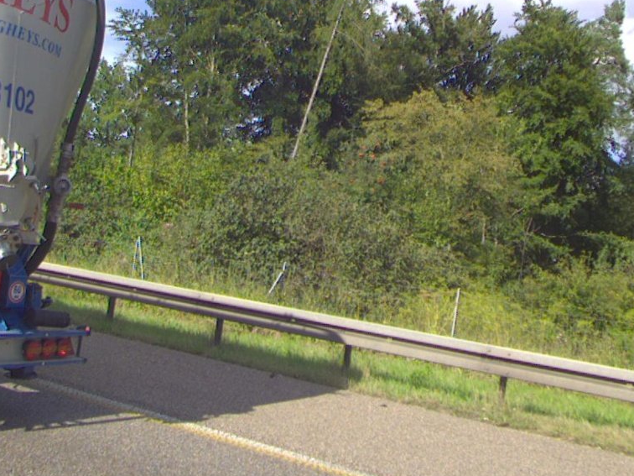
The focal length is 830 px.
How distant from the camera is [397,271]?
1835cm

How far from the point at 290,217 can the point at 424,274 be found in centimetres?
345

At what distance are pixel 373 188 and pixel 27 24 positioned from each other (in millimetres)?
18465

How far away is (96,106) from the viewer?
575 centimetres

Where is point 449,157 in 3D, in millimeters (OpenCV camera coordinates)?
(5565, -3277, 35445)

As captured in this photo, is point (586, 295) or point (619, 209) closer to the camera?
point (586, 295)

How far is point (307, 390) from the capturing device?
8.90m

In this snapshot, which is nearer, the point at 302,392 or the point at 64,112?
the point at 64,112

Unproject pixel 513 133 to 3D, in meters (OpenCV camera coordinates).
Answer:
(11.29, -5.79, 48.41)

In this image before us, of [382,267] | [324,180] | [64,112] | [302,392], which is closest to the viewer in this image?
[64,112]

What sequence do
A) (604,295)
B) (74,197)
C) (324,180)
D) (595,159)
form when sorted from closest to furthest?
(74,197) < (604,295) < (324,180) < (595,159)

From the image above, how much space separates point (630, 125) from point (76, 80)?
217ft

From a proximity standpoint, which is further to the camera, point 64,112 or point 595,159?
point 595,159

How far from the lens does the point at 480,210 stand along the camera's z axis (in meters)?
36.8

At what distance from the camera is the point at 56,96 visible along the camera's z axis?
5.31 meters

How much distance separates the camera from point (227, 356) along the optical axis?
1038 cm

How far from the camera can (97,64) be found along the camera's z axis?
592 centimetres

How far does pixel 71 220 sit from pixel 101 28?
52.6 inches

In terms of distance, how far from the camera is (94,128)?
585 cm

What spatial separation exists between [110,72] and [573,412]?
272 inches

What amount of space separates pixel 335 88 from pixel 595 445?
57996 millimetres

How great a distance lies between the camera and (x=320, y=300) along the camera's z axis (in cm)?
1790

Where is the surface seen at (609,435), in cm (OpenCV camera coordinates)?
(301, 197, 868)
